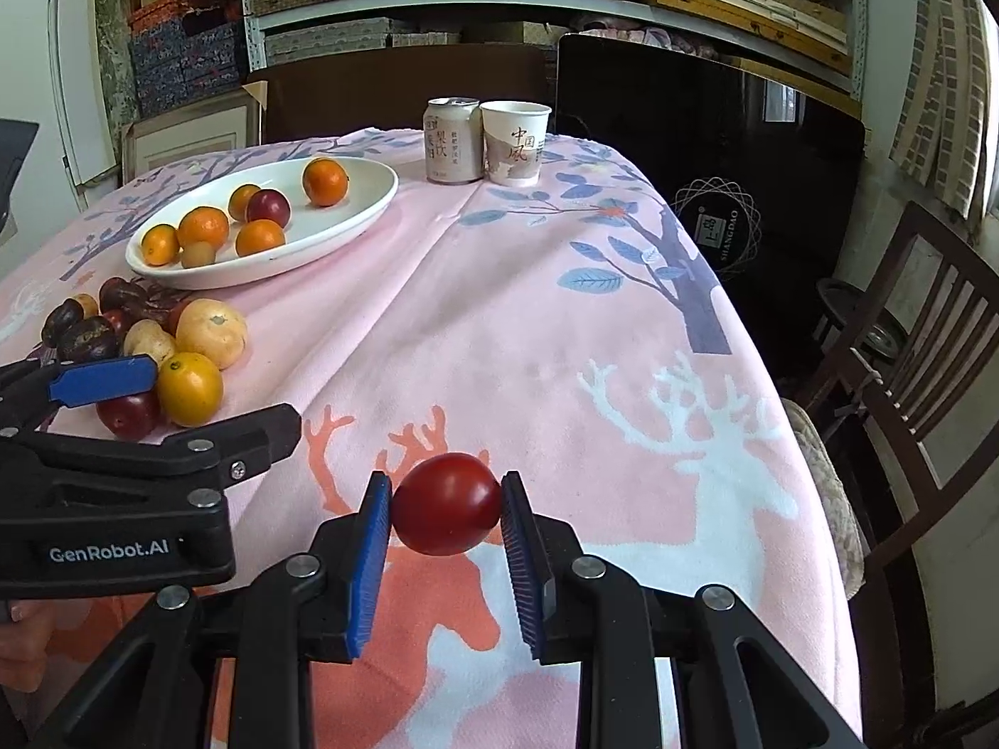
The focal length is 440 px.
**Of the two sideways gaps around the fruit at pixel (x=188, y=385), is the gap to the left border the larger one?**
no

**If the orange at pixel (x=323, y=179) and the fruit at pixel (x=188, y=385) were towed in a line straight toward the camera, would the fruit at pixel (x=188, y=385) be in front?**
yes

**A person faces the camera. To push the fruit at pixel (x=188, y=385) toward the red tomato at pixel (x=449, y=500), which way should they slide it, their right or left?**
left

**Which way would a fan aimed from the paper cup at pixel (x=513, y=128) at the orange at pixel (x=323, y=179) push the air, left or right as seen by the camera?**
left

